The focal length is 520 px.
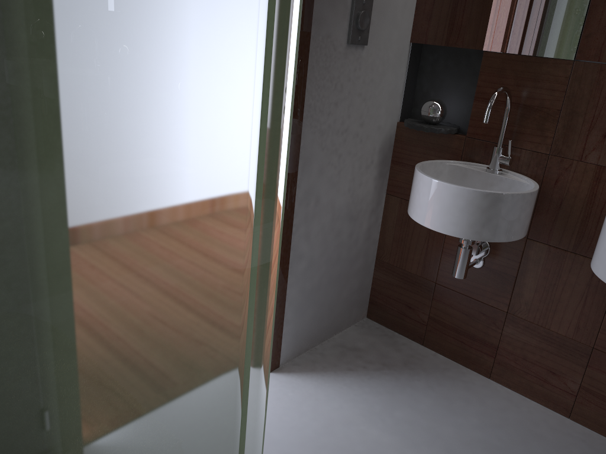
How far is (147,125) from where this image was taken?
0.48 meters

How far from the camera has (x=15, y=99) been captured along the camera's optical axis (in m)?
0.39

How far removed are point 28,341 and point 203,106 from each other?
10.7 inches

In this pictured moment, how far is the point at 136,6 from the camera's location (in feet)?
1.45

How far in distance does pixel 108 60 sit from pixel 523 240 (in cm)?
183

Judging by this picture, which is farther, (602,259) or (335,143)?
(335,143)

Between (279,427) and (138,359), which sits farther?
(279,427)

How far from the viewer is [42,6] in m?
0.39

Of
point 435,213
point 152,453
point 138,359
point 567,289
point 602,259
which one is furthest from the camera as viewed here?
point 567,289

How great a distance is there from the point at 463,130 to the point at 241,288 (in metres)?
1.74

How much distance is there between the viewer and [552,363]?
199 centimetres

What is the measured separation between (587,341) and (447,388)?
54 cm

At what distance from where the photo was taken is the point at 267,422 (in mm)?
1817

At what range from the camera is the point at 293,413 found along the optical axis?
187cm

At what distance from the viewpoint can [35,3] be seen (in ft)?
1.26

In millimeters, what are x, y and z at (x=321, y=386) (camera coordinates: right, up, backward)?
(70, -618, -2032)

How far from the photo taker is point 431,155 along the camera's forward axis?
7.03 feet

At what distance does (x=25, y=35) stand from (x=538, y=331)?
2026 millimetres

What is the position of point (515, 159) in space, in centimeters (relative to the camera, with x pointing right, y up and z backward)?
(78, 25, -192)

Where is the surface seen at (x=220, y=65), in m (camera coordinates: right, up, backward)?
(-0.08, 0.16, -0.53)

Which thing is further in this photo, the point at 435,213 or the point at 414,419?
the point at 414,419

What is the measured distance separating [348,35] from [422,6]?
0.43 m

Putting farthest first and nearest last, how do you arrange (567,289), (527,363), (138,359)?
(527,363), (567,289), (138,359)
